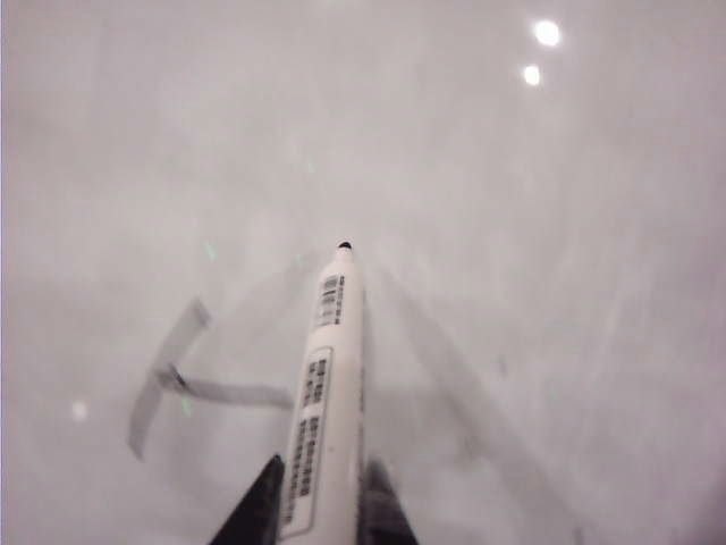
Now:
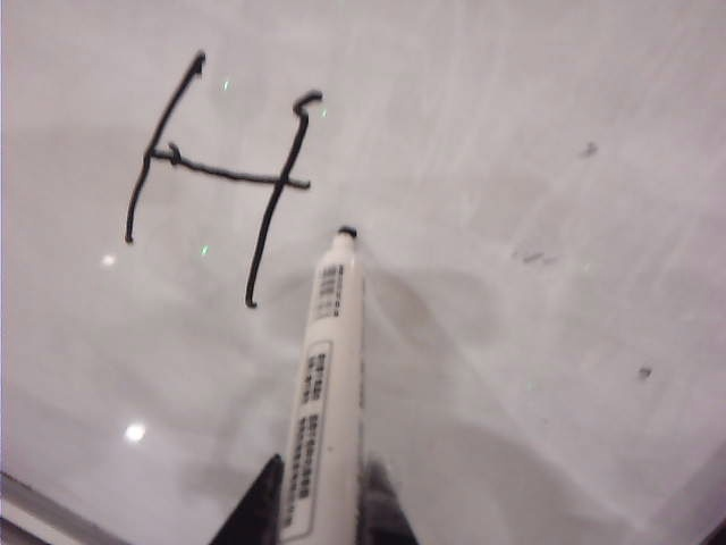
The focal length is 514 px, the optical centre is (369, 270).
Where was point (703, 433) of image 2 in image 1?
out of view
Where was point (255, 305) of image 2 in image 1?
hidden
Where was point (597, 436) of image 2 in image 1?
out of view
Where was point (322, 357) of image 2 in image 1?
moved
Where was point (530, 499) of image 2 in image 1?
out of view
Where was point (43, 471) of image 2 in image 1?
out of view
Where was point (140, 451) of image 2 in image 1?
out of view
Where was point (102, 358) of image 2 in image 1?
out of view
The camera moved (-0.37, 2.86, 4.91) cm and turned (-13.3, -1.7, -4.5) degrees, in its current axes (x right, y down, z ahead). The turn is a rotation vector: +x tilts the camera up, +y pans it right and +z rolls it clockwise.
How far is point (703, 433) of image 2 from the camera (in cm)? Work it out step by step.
Same point in image 1: out of view, so can't triangulate
Estimated depth ≈ 16.2 cm
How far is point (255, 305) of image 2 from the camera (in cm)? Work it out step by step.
Same point in image 1: hidden, so can't triangulate
Estimated depth ≈ 19.2 cm
